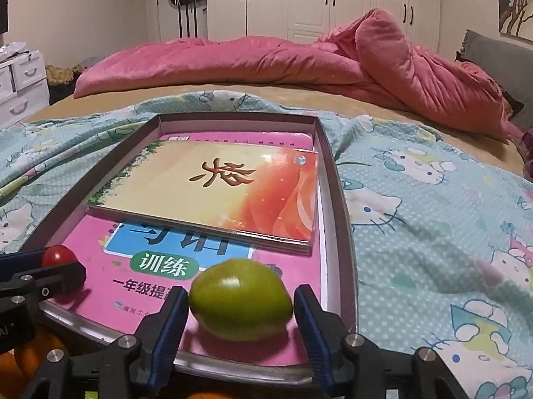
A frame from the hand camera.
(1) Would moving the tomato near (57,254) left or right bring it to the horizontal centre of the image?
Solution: right
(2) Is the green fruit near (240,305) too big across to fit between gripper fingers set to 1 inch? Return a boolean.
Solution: true
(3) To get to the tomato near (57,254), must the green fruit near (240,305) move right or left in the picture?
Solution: left
